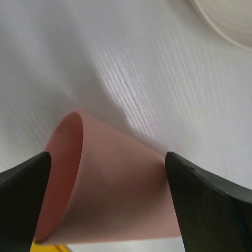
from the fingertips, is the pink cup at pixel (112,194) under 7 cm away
Yep.
